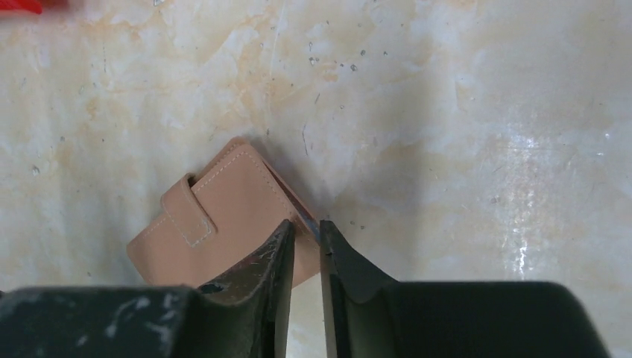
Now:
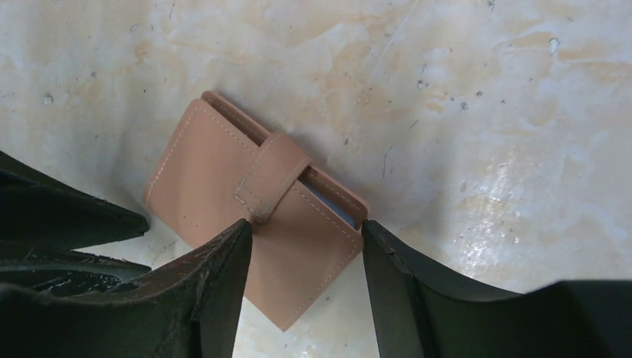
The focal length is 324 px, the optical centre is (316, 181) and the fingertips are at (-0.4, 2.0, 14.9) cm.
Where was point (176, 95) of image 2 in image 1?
[127, 136]
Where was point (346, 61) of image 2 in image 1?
[247, 61]
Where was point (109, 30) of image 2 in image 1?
[64, 98]
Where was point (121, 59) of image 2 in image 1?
[78, 119]
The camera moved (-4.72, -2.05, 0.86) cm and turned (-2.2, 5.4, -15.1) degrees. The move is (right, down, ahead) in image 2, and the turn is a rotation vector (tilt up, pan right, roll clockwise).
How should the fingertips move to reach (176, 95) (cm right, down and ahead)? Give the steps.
Match in image 1: (127, 136)
Lens distortion: small
Corrected for the turn = (127, 136) rotated by (2.2, -5.4, 15.1) degrees = (104, 65)
Parallax in x = 104 - 176 = -72 px
Pixels from centre = 104 - 316 = -212 px
Depth = (focal length * move right - pixels from centre * move ahead) / parallax = (324 * (-4.72) - (-212) * 0.86) / (-72) = (-1529.28 - (-182.32)) / (-72) = -1346.96 / (-72) = 18.7 cm
Right of the camera = (x - centre x) * depth / focal length = (176 - 316) * 18.7 / 324 = -8.1 cm
Down from the camera = (y - centre y) * depth / focal length = (95 - 181) * 18.7 / 324 = -5.0 cm
From the fingertips = (right, down, depth) - fingertips = (-8.1, -5.0, 18.7) - (-0.4, 2.0, 14.9) = (-7.7, -7.0, 3.8) cm
Between the fingers? no
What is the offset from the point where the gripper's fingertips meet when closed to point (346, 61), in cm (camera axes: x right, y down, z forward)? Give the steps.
Match in image 1: (247, 61)
Lens distortion: small
Corrected for the turn = (247, 61) rotated by (2.2, -5.4, 15.1) degrees = (250, 26)
Parallax in x = 250 - 346 = -96 px
Pixels from centre = 250 - 316 = -66 px
Depth = (focal length * move right - pixels from centre * move ahead) / parallax = (324 * (-4.72) - (-66) * 0.86) / (-96) = (-1529.28 - (-56.76)) / (-96) = -1472.52 / (-96) = 15.3 cm
Right of the camera = (x - centre x) * depth / focal length = (346 - 316) * 15.3 / 324 = 1.4 cm
Down from the camera = (y - centre y) * depth / focal length = (61 - 181) * 15.3 / 324 = -5.7 cm
From the fingertips = (right, down, depth) - fingertips = (1.4, -5.7, 15.3) - (-0.4, 2.0, 14.9) = (1.8, -7.7, 0.4) cm
Between the fingers? no
